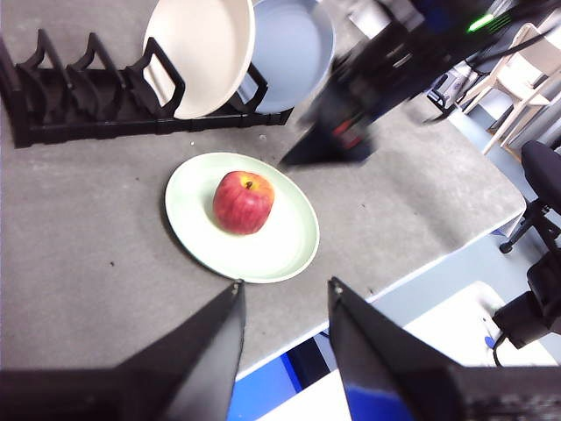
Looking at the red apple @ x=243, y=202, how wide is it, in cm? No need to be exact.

Roughly 7 cm.

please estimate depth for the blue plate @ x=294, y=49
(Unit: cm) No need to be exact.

Roughly 63 cm.

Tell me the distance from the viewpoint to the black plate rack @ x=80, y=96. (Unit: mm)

Roughly 500 mm.

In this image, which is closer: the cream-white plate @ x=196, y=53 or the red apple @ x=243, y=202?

The red apple.

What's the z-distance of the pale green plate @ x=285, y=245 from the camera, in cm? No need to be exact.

Roughly 51 cm.

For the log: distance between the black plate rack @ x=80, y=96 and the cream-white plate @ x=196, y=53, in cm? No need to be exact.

Roughly 16 cm.

